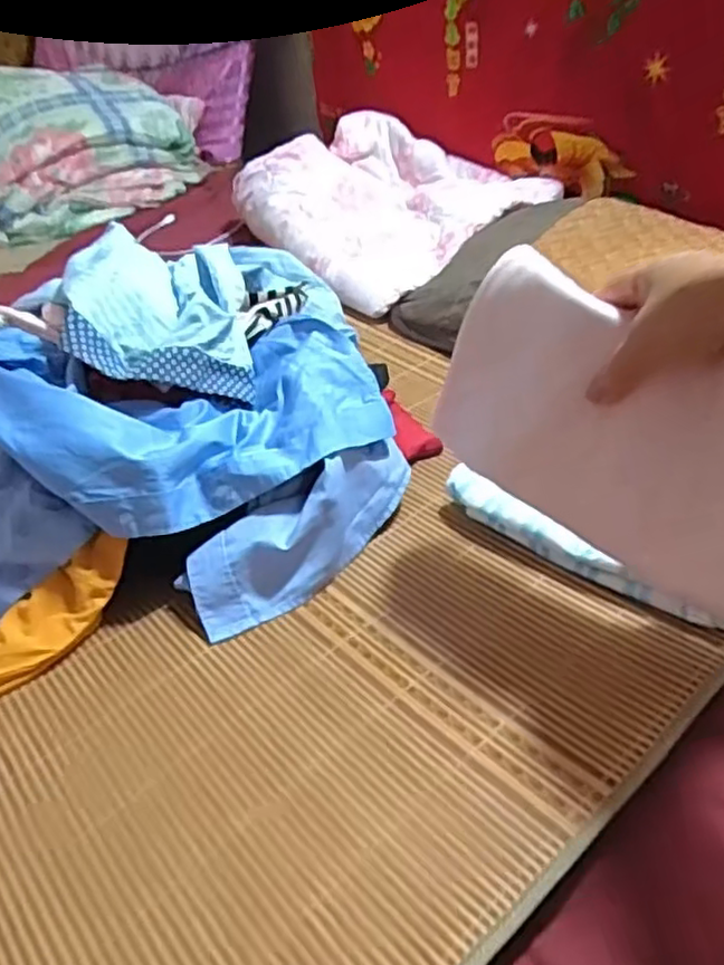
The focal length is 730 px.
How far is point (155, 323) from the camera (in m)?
0.667
